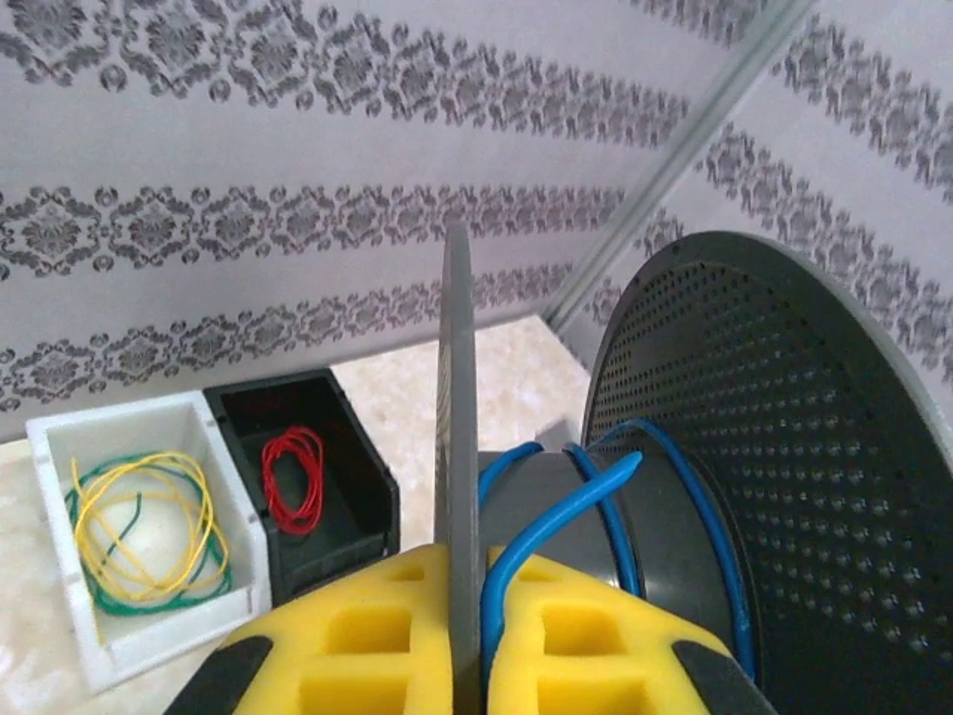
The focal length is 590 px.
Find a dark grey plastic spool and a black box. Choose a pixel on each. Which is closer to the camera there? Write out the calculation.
Dark grey plastic spool: pixel (736, 346), depth ~ 13.3 cm
Black box: pixel (359, 528), depth ~ 54.8 cm
Depths: 13.3 < 54.8
Closer to the camera: dark grey plastic spool
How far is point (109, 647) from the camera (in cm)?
36.9
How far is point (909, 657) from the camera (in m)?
0.088
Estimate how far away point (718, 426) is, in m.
0.142
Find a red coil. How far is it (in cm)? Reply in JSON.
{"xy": [300, 440], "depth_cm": 57.0}
